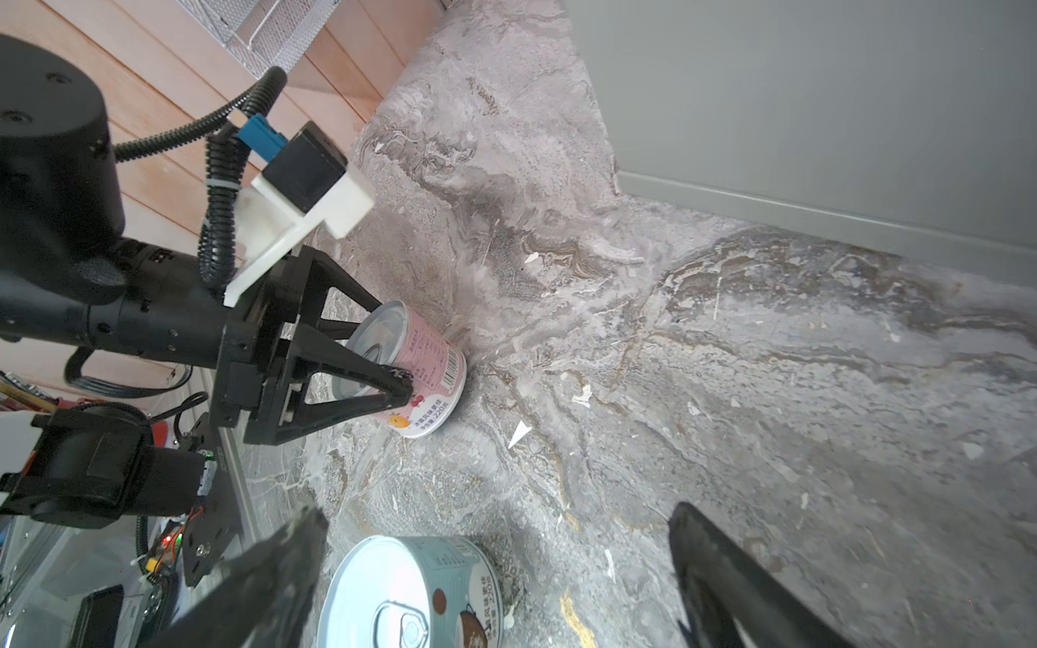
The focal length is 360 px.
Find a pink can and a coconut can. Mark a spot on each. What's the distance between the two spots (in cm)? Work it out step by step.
Pink can: pixel (394, 338), depth ≈ 24.0 cm
Coconut can: pixel (416, 590), depth ≈ 16.9 cm
Gap in the image plane ≈ 11.0 cm
Depth gap = 24.0 - 16.9 = 7.1 cm
Total distance = √(gap in the image plane² + depth gap²) = √(11.0² + 7.1²) = 13.1 cm
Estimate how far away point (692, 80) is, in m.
0.167
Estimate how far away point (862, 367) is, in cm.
16.5
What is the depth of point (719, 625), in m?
0.079
